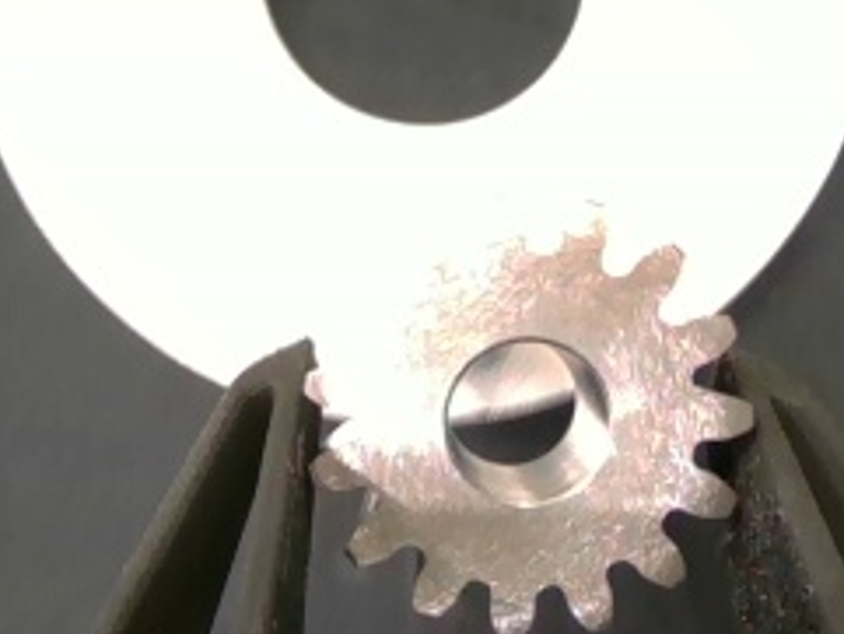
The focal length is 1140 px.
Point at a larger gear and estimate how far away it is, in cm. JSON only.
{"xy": [523, 527], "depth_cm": 10.5}
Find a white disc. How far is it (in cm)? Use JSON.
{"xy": [243, 208], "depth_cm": 17.5}
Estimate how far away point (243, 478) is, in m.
0.100
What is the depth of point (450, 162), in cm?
17.5
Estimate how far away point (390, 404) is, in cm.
10.5
